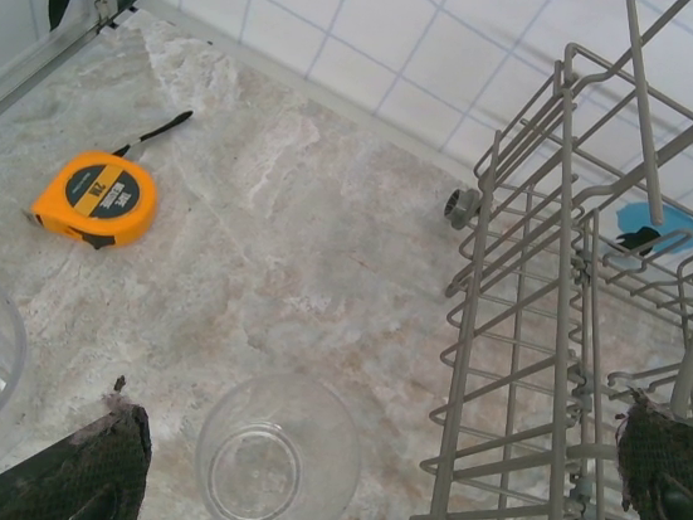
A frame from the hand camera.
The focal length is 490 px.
Input: What is the full left/right, up/down, forward/back move of the jaws toward the rack located at (x=530, y=462)? Answer in inches. Reply in plain English.
Output: To get to the rack located at (x=530, y=462): 2.2in to the right, 3.3in down and 2.5in forward.
Input: Which side would I find the orange tape measure located at (x=99, y=202) on relative to my fingers, left or right? Reply in plain English.
Output: The answer is left.
